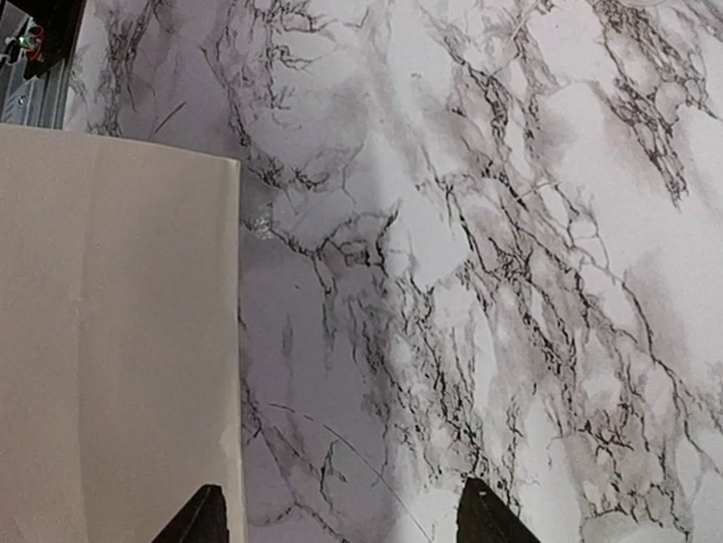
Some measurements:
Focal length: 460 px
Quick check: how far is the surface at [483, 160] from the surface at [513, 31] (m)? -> roughly 0.079 m
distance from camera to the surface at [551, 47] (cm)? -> It's about 20.3 cm away.
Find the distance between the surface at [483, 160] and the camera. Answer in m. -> About 0.204 m from the camera.
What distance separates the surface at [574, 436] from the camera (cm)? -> I'd estimate 17.2 cm.
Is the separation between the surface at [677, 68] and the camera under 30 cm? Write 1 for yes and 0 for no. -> 1
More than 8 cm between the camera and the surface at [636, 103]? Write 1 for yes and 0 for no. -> 1
